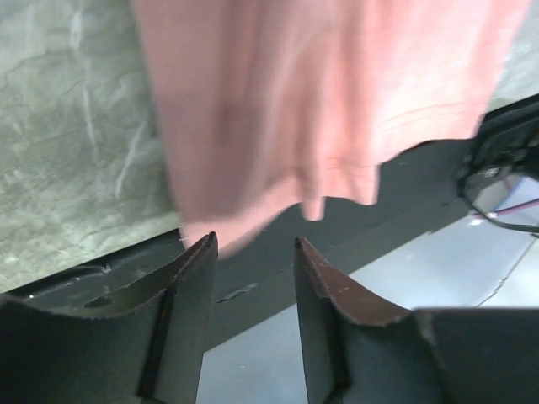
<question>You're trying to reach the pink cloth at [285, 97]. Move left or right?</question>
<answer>right</answer>
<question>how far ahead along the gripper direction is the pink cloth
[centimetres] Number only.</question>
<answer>5.8</answer>
